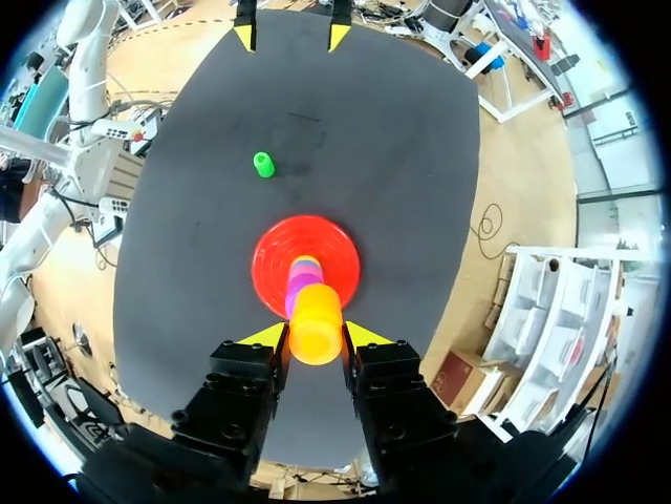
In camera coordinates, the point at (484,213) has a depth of 116.0 centimetres.
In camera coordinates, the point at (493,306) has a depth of 118.1 centimetres.
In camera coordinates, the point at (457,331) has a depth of 117.4 centimetres.
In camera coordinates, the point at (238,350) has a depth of 9.1 centimetres.
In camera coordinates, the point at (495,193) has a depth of 116.0 centimetres.
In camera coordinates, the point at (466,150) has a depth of 37.3 centimetres.
